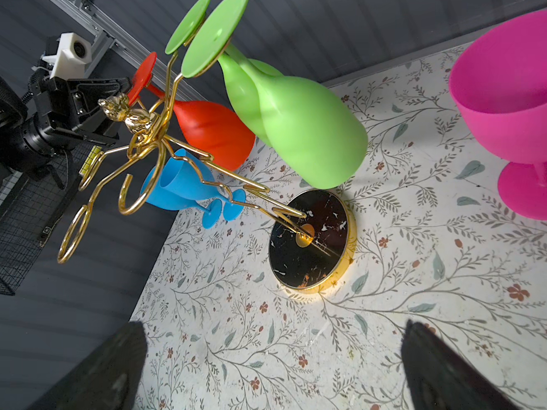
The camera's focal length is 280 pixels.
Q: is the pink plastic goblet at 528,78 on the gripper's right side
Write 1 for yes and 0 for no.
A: 1
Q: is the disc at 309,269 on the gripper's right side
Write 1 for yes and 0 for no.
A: 1
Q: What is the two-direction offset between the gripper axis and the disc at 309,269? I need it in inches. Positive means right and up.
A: [2.1, -8.0]
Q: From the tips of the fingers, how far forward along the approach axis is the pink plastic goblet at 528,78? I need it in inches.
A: 6.9
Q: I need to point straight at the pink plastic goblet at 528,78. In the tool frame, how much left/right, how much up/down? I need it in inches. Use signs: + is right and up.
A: [8.4, 2.1]
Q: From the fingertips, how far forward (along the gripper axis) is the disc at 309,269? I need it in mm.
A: 243
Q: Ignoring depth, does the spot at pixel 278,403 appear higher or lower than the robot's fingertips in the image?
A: lower
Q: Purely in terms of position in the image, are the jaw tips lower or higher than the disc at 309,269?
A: lower
